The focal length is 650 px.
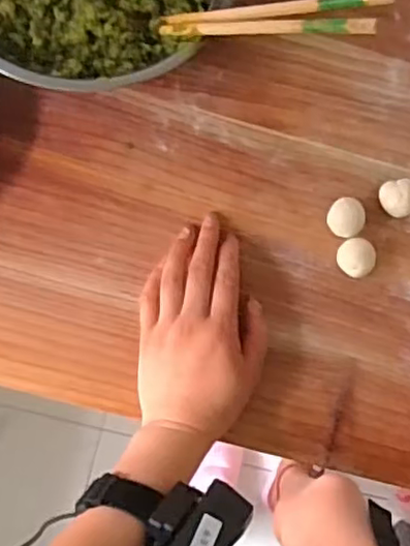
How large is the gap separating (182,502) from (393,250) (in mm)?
243

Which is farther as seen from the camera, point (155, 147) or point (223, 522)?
point (155, 147)

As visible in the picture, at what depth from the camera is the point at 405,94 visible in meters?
0.51

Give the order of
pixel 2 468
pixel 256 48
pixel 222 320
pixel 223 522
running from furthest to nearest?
1. pixel 2 468
2. pixel 256 48
3. pixel 222 320
4. pixel 223 522

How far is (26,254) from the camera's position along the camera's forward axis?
1.628 ft

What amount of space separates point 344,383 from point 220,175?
0.18 metres

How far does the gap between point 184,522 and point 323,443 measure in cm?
14.8

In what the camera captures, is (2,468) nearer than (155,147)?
No

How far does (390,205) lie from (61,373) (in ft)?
0.91

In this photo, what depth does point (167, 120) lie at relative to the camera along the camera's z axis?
505 millimetres

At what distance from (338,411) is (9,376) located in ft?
0.81

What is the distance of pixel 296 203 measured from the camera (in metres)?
0.50

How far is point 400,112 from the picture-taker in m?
0.51

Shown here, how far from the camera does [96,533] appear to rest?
1.252 ft

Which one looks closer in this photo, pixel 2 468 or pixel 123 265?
pixel 123 265

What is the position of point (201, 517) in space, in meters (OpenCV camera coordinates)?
(-0.001, 0.144, 0.391)

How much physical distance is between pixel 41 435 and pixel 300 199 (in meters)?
1.04

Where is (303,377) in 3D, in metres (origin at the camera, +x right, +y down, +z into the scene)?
(0.074, 0.079, 0.491)

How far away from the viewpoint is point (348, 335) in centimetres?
49.2

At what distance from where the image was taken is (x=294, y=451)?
1.643 ft

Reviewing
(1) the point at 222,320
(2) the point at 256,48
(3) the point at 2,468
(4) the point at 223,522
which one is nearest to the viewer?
(4) the point at 223,522

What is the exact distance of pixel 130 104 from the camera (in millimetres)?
505

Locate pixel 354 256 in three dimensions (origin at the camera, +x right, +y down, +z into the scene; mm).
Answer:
(112, -12, 481)
